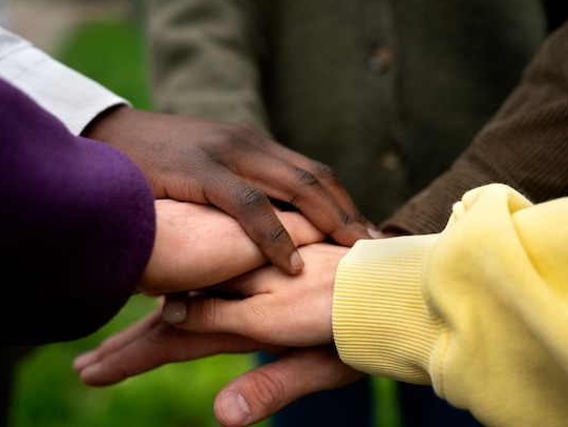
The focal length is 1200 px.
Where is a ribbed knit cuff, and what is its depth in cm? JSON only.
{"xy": [385, 308], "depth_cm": 73.6}
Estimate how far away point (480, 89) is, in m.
1.003
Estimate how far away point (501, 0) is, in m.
0.974
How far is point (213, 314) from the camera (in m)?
0.810
